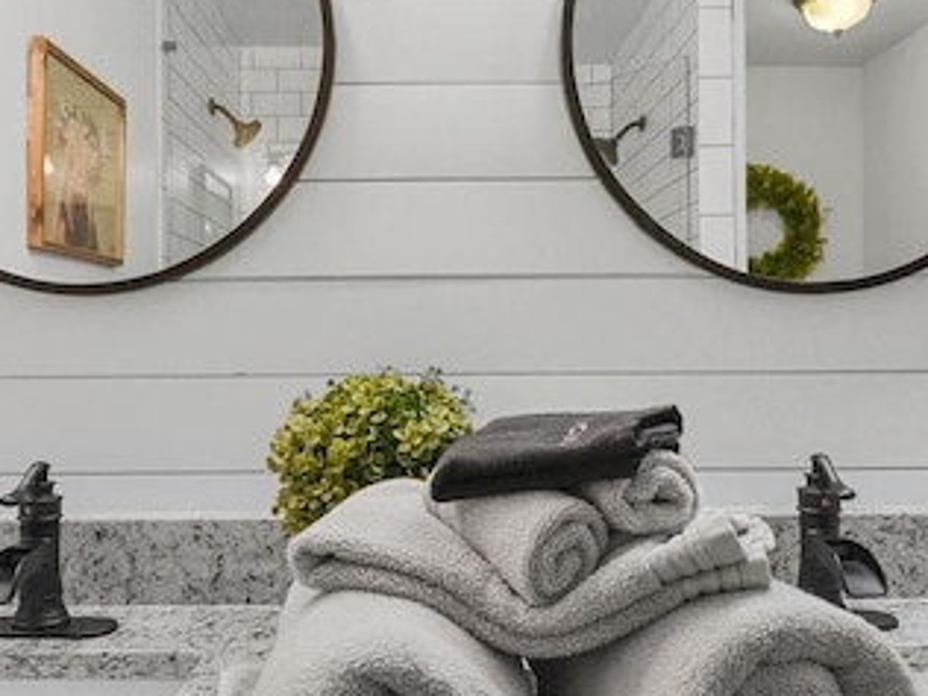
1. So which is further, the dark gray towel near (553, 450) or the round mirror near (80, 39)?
It's the round mirror.
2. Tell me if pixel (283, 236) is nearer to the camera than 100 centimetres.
No
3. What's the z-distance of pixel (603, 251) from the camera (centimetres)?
Somewhere near 145.6 centimetres.
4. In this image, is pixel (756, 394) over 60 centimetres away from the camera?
Yes
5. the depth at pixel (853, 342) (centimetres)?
Roughly 146.1 centimetres from the viewpoint.
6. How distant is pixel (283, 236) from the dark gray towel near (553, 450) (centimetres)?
approx 62.7 centimetres
